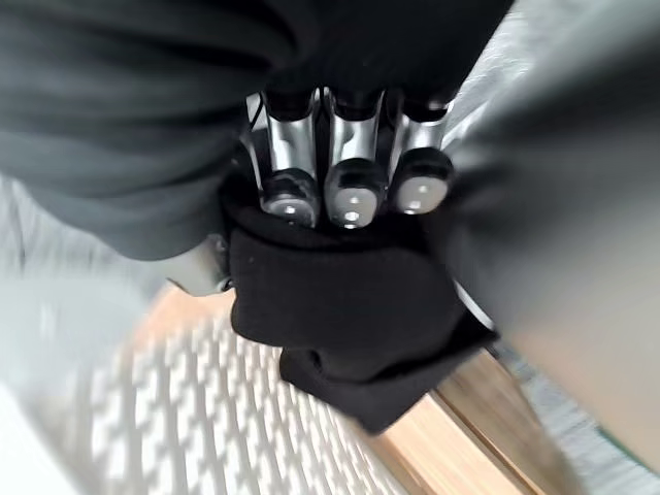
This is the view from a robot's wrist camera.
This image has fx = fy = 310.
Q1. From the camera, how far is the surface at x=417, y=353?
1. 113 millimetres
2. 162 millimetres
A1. 1

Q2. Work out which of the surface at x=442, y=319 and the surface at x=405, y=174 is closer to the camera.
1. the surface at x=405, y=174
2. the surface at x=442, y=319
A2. 1

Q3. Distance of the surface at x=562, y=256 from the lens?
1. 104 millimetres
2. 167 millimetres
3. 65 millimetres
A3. 3

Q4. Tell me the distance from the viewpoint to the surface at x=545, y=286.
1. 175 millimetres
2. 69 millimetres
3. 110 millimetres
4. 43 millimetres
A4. 2

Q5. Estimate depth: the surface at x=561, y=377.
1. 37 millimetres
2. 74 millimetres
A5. 2

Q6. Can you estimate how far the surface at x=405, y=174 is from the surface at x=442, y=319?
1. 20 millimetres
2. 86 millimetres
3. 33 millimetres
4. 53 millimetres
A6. 4

